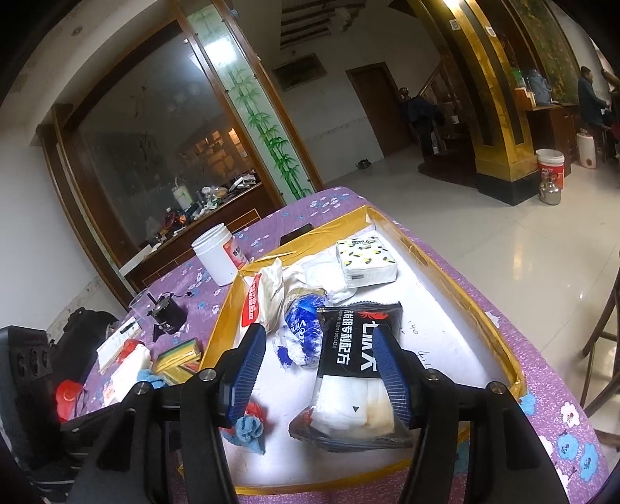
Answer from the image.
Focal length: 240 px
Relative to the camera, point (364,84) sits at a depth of 364.3 centimeters.
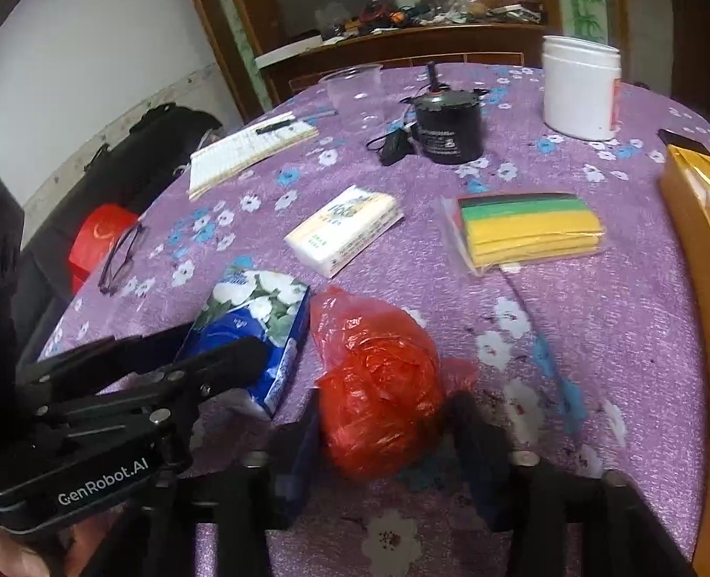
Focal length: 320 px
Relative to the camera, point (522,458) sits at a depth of 6.8 centimeters.
